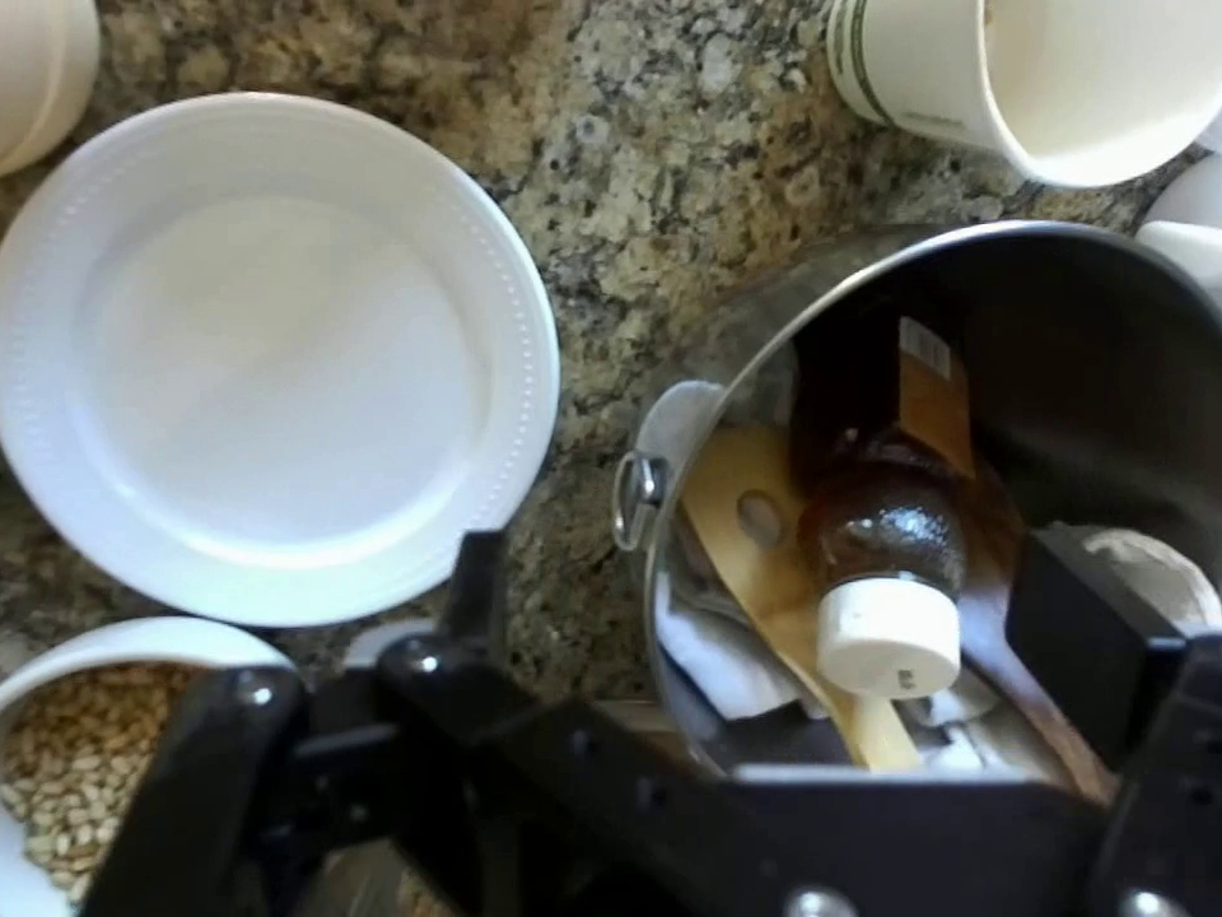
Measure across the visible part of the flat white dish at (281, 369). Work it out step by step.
True size ≈ 18.8 cm
Edge pixels: (70, 543), (462, 172)
Size in the image = √((462 − 70)² + (543 − 172)²) = 540 px
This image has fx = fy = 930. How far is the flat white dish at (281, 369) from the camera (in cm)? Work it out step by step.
Distance = focal length × true size ÷ size in the image = 930 × 18.8 ÷ 540 = 32.4 cm
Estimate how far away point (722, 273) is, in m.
0.357
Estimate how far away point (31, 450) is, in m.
0.315
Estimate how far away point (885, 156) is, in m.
0.354
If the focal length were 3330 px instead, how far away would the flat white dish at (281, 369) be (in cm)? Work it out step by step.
Distance = focal length × true size ÷ size in the image = 3330 × 18.8 ÷ 540 = 115.9 cm
